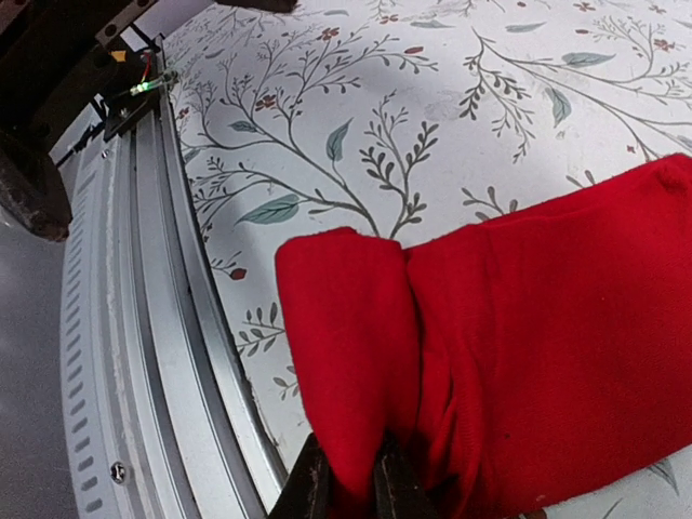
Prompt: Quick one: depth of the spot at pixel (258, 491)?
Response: approximately 10.6 centimeters

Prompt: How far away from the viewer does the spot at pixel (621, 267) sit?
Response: approximately 8.5 centimeters

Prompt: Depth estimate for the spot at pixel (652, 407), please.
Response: approximately 6.7 centimeters

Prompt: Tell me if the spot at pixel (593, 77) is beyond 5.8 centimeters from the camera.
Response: yes

